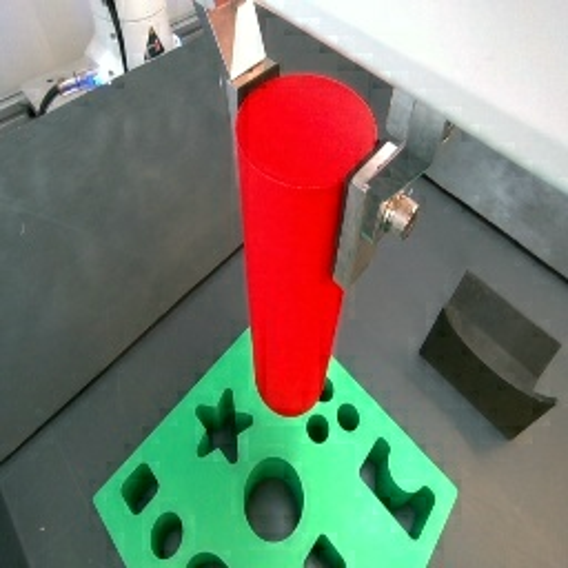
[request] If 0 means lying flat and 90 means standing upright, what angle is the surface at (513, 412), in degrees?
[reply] 89 degrees.
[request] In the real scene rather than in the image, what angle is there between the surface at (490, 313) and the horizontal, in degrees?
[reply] 59 degrees.
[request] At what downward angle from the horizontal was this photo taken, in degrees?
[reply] 52 degrees.
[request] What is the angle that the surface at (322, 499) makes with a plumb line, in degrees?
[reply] 90 degrees.
